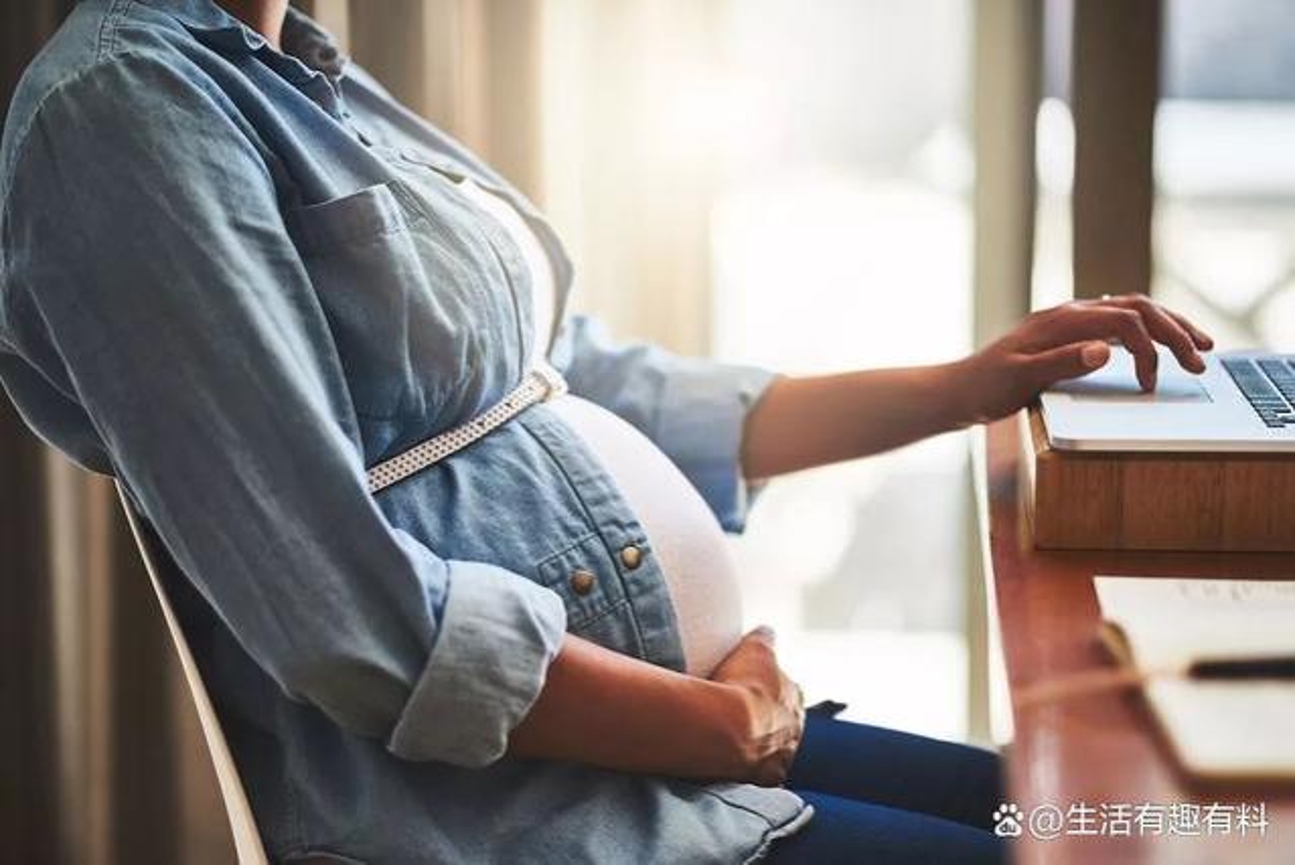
true distance the spot at pixel column 511, row 272 to the shirt cuff at column 481, row 667 (metres) = 0.34
the shirt cuff at column 481, row 667 distance to camera (metres) = 1.65
sensor-to-spot at pixel column 440, row 689 distance (metres) = 1.64
real distance the spot at pixel column 621, row 705 to the spot at pixel column 440, row 689 (metres) = 0.15
the spot at pixel column 511, row 272 depth value (metres) = 1.86
